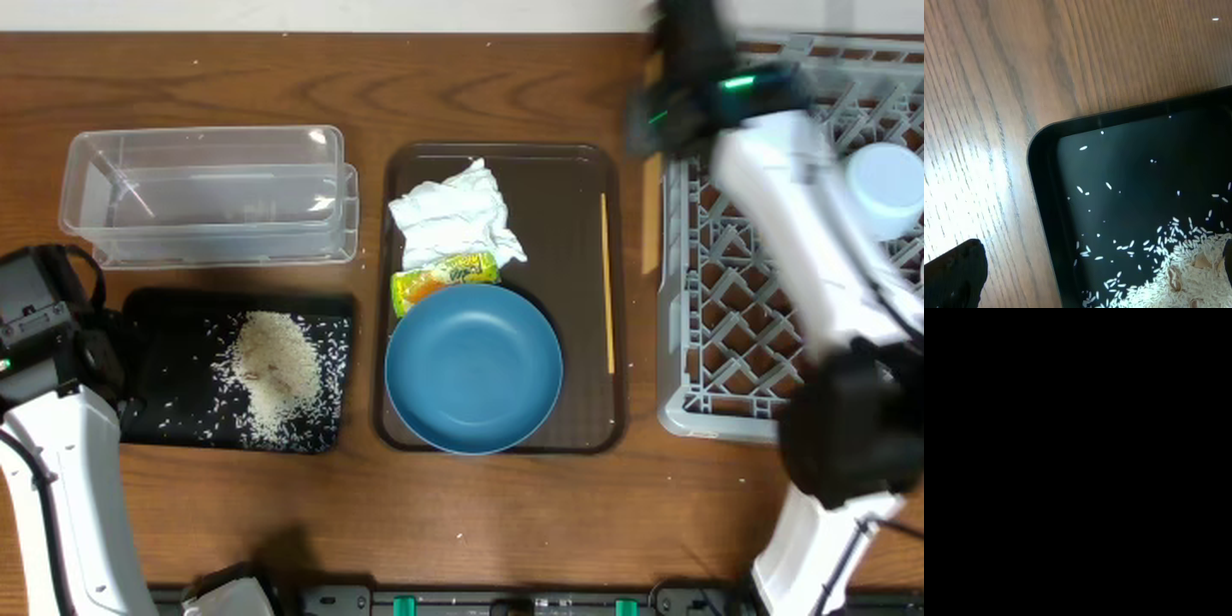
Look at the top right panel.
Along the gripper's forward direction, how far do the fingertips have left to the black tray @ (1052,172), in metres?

~0.130 metres

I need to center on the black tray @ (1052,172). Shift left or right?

left

